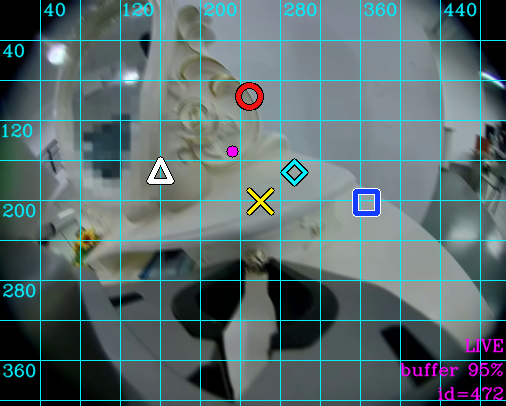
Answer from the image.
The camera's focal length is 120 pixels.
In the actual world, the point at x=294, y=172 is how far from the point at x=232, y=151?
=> Around 4 in.
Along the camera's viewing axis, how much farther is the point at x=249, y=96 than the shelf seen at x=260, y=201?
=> Roughly 2 in.
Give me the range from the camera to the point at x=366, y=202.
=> The camera is 6 in from the point at x=366, y=202.
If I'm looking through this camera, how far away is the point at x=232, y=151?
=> 7 in, roughly.
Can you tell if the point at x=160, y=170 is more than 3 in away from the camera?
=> yes
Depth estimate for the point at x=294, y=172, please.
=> Maybe 4 in.
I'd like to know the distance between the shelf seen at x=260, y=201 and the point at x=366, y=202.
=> Approximately 8 in.
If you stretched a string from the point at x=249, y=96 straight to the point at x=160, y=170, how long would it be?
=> Straight line: 8 in.
